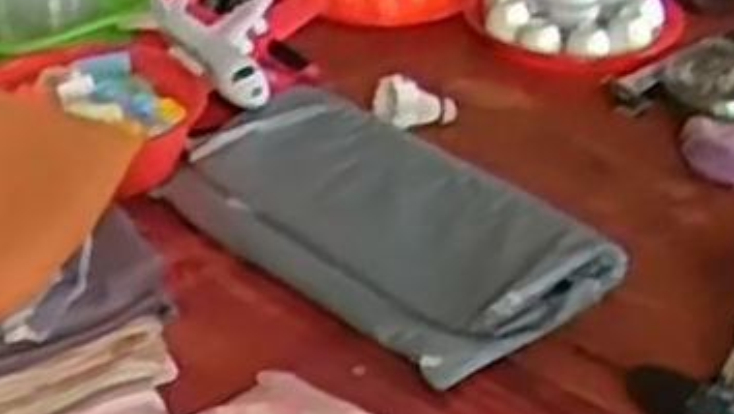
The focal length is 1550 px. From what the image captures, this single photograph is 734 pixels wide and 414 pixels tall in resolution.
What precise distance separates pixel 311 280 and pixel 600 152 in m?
0.422

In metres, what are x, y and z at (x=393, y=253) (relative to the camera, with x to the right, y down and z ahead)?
(0.025, 0.043, 1.438)

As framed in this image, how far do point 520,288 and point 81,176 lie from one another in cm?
38.4

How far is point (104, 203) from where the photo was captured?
46.44 inches

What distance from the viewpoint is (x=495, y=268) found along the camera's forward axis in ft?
4.545

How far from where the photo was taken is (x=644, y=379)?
4.032ft

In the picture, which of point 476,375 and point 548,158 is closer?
point 476,375

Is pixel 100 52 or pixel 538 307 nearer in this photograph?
pixel 538 307

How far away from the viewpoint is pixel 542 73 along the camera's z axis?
1711mm

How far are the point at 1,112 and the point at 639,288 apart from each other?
0.653 m

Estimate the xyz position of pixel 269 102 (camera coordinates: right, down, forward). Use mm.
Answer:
(-98, -105, 1557)

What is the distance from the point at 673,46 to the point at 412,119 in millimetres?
333

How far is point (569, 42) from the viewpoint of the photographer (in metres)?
1.743

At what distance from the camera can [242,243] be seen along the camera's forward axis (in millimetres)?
1455

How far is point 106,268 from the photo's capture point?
116.3 cm

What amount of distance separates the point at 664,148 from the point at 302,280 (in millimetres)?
436

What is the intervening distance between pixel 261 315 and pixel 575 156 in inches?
18.74

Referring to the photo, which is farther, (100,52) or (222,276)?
(100,52)

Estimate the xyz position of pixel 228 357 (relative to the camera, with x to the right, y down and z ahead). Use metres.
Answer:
(-0.122, 0.132, 1.363)

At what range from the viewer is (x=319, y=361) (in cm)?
132.1

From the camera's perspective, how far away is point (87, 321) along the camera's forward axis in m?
1.150
